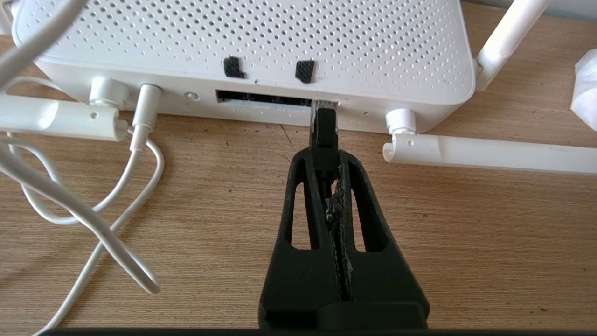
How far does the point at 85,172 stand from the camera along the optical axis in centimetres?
14.9

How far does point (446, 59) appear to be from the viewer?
16.0 cm

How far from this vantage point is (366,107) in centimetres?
15.5

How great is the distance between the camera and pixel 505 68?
0.717 ft

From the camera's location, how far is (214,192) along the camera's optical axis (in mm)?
155

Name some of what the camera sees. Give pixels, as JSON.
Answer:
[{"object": "ethernet cable", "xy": [323, 130]}]

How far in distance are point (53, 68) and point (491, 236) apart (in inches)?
9.35

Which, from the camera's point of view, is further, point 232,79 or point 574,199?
point 574,199

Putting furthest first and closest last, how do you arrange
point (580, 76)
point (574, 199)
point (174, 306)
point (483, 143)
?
point (580, 76) > point (574, 199) > point (483, 143) > point (174, 306)

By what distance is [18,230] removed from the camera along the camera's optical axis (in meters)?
0.138

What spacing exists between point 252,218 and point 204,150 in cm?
4.5

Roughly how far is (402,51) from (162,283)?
163 millimetres

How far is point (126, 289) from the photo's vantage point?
135mm

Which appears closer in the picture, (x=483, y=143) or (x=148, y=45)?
(x=148, y=45)

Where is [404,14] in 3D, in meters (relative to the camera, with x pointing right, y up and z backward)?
(0.057, 0.085, -0.163)

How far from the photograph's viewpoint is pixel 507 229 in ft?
0.571

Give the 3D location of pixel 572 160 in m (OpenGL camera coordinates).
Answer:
(0.152, 0.006, -0.167)

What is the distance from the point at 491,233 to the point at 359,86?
0.374 ft
